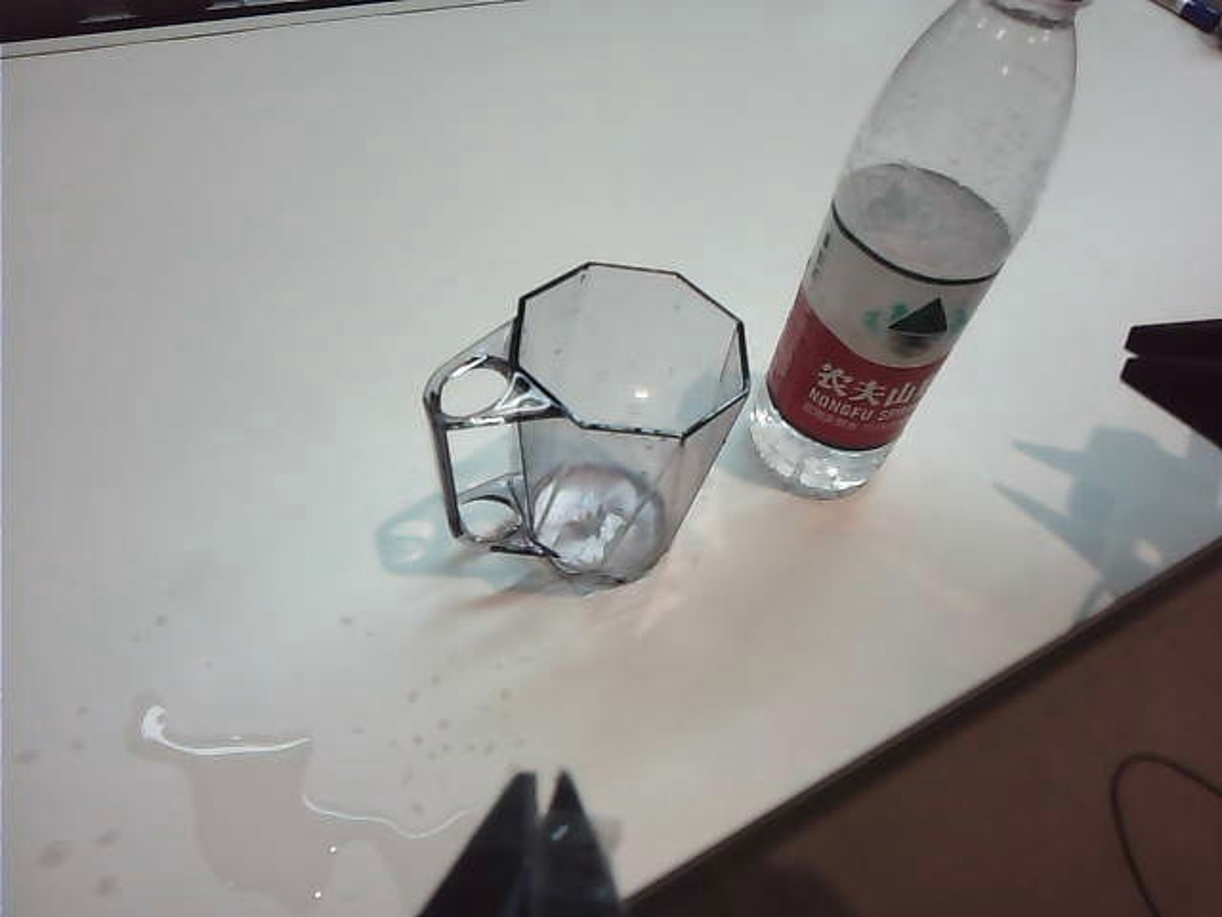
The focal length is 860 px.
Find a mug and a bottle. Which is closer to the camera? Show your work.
Mug: pixel (621, 362), depth ≈ 32.1 cm
Bottle: pixel (957, 144), depth ≈ 25.9 cm
Compare the depths: 25.9 < 32.1
Closer to the camera: bottle
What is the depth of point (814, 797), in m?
0.30
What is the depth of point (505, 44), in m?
0.59
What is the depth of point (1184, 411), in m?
0.33
